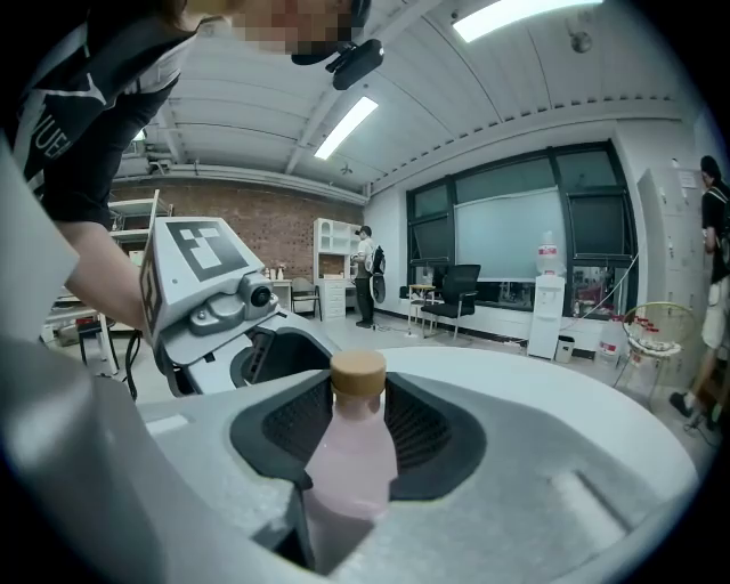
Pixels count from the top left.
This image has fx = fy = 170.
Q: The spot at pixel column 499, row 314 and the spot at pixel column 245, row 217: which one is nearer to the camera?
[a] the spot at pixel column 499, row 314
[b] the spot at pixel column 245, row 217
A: a
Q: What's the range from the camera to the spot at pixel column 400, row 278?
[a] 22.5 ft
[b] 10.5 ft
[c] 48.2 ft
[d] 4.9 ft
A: b
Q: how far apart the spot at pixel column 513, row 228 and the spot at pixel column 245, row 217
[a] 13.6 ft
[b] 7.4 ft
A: a
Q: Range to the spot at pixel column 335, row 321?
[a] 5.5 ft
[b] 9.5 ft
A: b
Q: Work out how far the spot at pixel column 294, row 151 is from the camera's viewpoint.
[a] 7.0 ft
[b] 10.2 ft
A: a
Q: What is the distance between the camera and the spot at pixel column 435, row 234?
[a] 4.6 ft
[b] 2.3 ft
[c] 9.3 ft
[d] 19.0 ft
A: c
